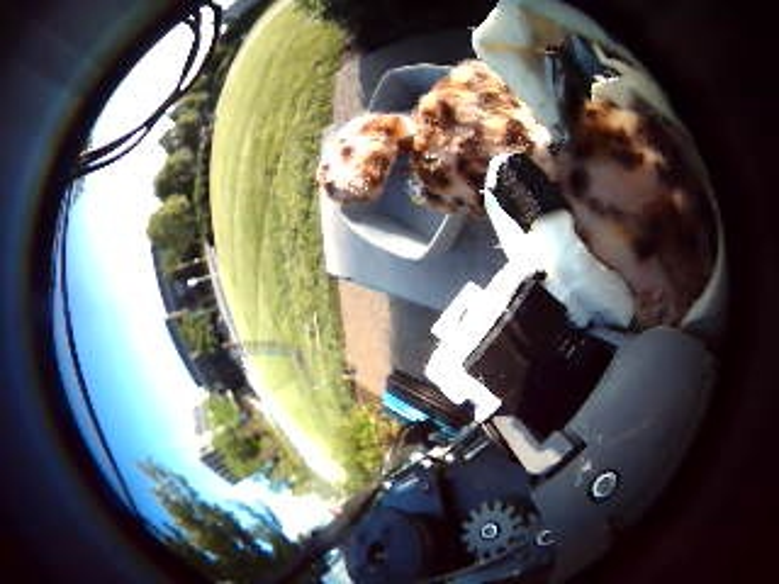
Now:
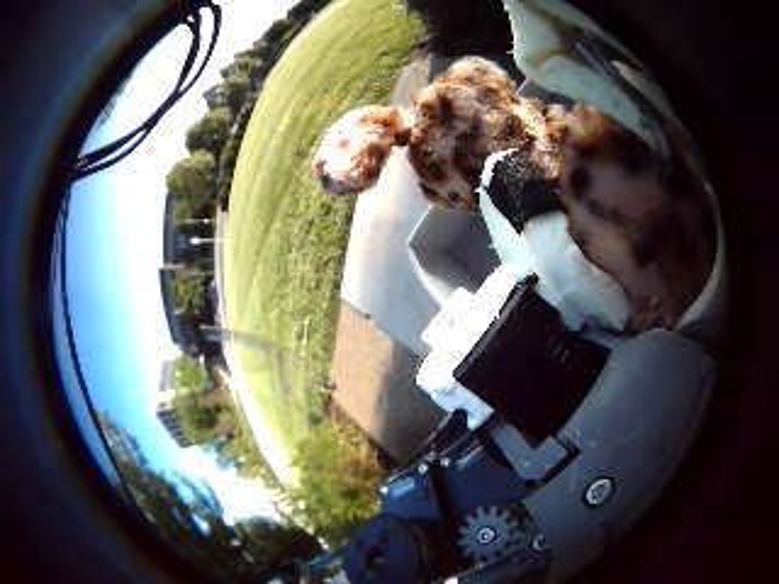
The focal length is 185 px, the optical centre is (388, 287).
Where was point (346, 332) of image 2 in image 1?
[350, 314]
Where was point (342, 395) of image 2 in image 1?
[362, 376]
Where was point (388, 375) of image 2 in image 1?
[394, 341]
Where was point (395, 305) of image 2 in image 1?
[362, 261]
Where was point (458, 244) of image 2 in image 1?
[383, 204]
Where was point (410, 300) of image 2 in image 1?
[370, 254]
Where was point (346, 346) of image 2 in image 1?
[354, 328]
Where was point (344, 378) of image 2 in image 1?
[359, 359]
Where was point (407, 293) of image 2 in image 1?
[367, 249]
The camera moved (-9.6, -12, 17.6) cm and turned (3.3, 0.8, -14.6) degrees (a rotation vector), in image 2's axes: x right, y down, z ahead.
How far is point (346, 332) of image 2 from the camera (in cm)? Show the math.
In image 1: (350, 314)
Lens distortion: small
Without the rotation = (350, 314) rotated by (-3.3, -0.8, 14.6) degrees = (340, 314)
Parallax in y = 314 − 332 = -18 px
Pixels from centre = 314 − 287 = 27 px
Depth = (focal length × move down − pixels from centre × move ahead) / parallax = (185 × (-12) − 27 × 17.6) / (-18) = (-2220 − 475.2) / (-18) = -2695.2 / (-18) = 149.7 cm
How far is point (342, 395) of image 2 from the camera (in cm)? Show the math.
In image 1: (362, 376)
Lens distortion: too large to triangulate
Estimated depth ≈ 171.1 cm
